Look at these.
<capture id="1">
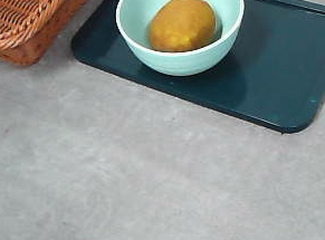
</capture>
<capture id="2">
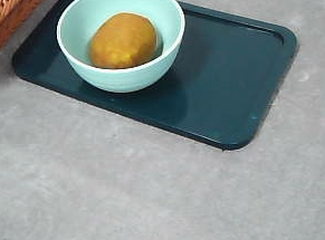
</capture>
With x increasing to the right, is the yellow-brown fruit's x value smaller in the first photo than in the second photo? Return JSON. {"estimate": "no"}
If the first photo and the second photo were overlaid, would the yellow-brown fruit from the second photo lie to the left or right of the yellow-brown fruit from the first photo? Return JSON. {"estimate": "left"}
